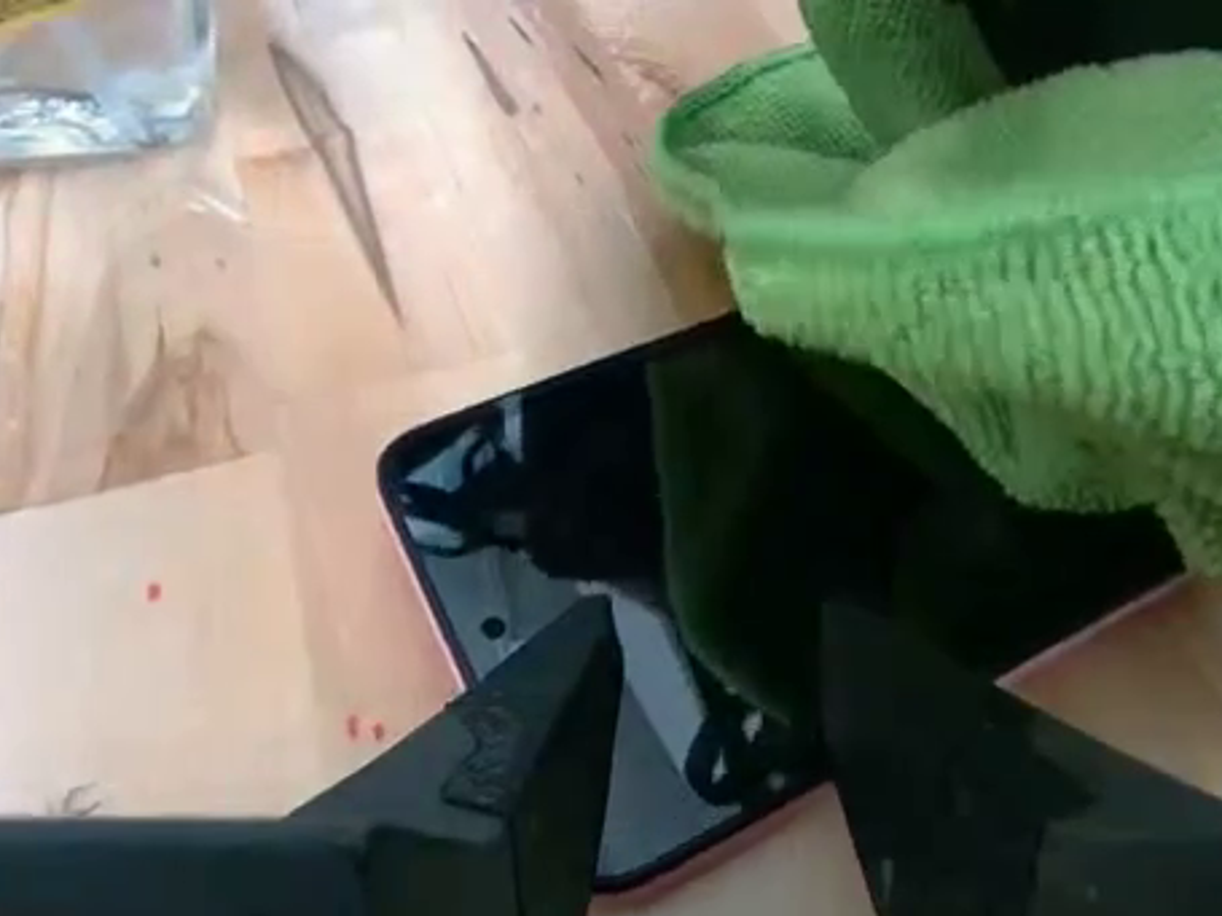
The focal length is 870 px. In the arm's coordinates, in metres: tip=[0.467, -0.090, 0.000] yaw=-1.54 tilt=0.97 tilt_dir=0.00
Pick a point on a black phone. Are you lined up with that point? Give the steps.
Black phone: at (688, 581)
Where the gripper would land if it went straight down: (718, 656)
Gap right in the picture ≈ -0.004 m
Gap up in the picture ≈ 0.011 m
Picture right, in the arm's axes = (cos(yaw), sin(yaw)) = (cos(-1.54), sin(-1.54)) = (0.031, -1.000)
Picture up, in the arm's axes = (-sin(yaw), cos(yaw)) = (1.000, 0.031)
Move = gap right · picture right + gap up · picture up = -0.004 · (0.031, -1.000) + 0.011 · (1.000, 0.031) = (0.011, 0.004) m
Target = tip + move = (0.467, -0.090) + (0.011, 0.004) = (0.478, -0.086) m
Length of the move = √(0.011² + 0.004²) = 0.012 m
Lined up (within 0.02 m)? 0.012 < 0.02, so yes
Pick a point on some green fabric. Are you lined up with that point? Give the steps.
Green fabric: at (1118, 296)
Where the gripper would land if it went straight down: (718, 656)
Gap right in the picture ≈ 0.033 m
Gap up in the picture ≈ 0.015 m
Picture right, in the arm's axes = (cos(yaw), sin(yaw)) = (cos(-1.54), sin(-1.54)) = (0.031, -1.000)
Picture up, in the arm's axes = (-sin(yaw), cos(yaw)) = (1.000, 0.031)
Move = gap right · picture right + gap up · picture up = 0.033 · (0.031, -1.000) + 0.015 · (1.000, 0.031) = (0.016, -0.033) m
Target = tip + move = (0.467, -0.090) + (0.016, -0.033) = (0.483, -0.123) m
Length of the move = √(0.016² + (-0.033)²) = 0.037 m
Lined up (within 0.02 m)? 0.037 ≥ 0.02, so no
